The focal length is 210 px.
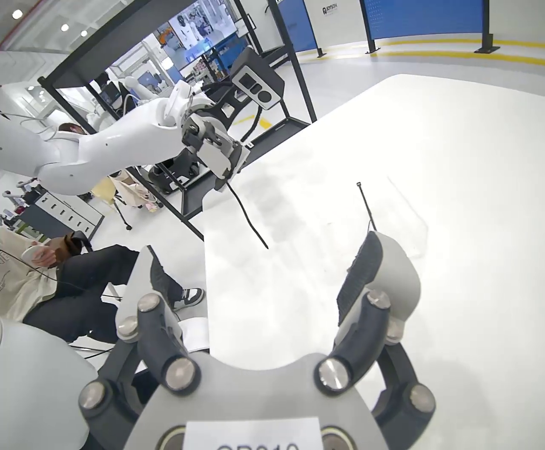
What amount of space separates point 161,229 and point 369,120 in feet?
6.553

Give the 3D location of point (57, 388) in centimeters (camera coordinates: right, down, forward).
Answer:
(-32.0, 25.3, 29.5)

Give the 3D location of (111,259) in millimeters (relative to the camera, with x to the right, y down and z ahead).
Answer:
(-643, 141, 872)

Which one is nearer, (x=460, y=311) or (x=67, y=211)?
(x=460, y=311)

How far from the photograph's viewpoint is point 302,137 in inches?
19.56

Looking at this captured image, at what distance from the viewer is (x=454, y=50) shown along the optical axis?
4.714ft

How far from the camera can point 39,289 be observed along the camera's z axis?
739 millimetres

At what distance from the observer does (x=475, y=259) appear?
17.5cm

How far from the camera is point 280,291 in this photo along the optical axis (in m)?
0.264

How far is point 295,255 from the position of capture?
0.942 feet

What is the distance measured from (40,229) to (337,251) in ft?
11.649

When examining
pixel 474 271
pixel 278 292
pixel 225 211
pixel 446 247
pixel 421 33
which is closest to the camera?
pixel 474 271

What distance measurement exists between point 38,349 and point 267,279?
0.391 m

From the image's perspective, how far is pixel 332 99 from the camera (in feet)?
6.260

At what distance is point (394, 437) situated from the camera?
0.050m

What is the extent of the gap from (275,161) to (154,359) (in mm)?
468

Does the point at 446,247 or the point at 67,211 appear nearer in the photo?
the point at 446,247

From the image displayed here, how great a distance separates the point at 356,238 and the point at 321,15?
12.809 ft

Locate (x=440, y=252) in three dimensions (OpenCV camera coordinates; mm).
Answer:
(182, 26, 195)

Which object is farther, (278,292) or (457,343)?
(278,292)

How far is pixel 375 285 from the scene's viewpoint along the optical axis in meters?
0.075

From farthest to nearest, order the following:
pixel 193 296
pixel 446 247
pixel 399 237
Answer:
pixel 193 296
pixel 399 237
pixel 446 247

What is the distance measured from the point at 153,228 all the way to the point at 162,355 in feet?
7.482
